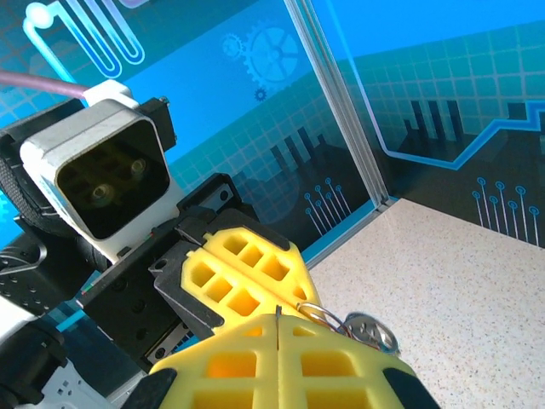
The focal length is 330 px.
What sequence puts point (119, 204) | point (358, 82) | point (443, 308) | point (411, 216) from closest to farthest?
1. point (119, 204)
2. point (443, 308)
3. point (358, 82)
4. point (411, 216)

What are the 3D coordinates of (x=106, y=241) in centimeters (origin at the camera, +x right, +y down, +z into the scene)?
(-7.7, 1.5, 15.3)

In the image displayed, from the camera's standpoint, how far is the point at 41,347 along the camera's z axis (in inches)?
16.08

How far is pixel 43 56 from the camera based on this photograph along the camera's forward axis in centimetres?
60.5

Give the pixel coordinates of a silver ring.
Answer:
(317,314)

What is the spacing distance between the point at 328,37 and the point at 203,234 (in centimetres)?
75.3

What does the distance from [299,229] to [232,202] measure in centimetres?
74.7

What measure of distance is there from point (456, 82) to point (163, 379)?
25.21 inches

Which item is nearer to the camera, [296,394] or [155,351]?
[296,394]

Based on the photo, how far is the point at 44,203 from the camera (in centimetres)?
19.6

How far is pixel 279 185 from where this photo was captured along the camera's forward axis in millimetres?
876

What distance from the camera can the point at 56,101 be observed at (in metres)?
0.64

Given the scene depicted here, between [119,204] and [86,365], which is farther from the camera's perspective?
[86,365]

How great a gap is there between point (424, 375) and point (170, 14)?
2.652 ft

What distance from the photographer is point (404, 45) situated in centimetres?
59.9

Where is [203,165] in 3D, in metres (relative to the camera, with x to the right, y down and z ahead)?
(-0.164, -0.099, 0.784)

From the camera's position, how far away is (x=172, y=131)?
0.509ft

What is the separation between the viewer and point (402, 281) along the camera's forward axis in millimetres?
700
